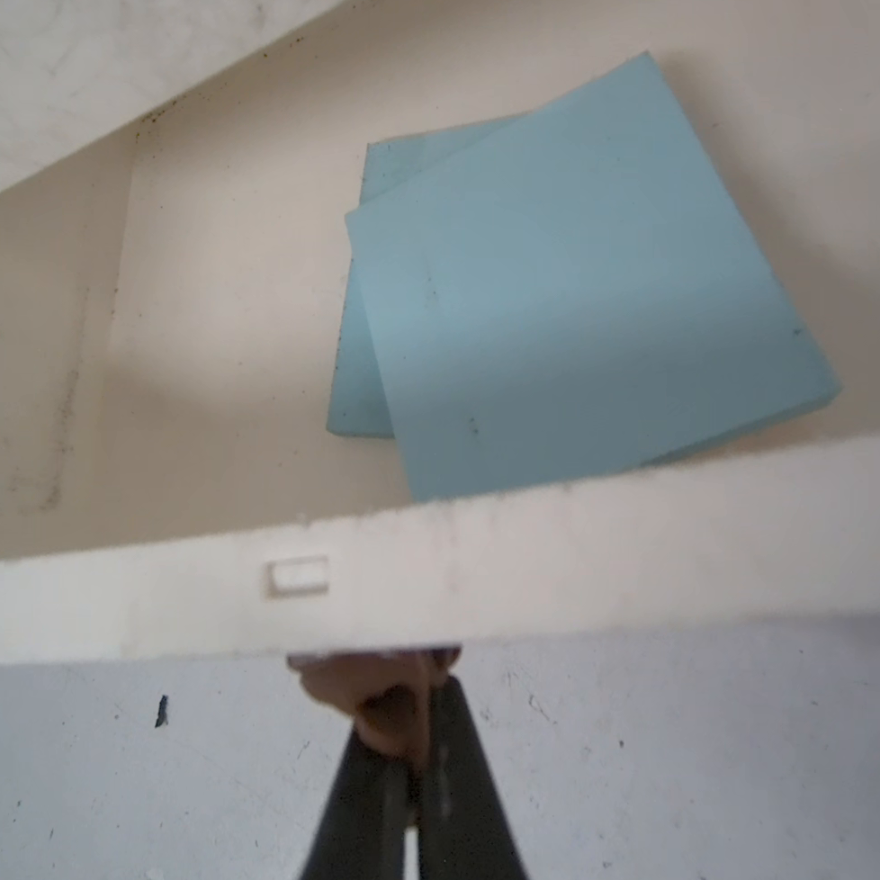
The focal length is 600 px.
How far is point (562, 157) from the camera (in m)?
0.12
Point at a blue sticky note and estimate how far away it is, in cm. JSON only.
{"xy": [589, 334], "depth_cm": 10.9}
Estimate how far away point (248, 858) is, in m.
0.21
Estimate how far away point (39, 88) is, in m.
0.11
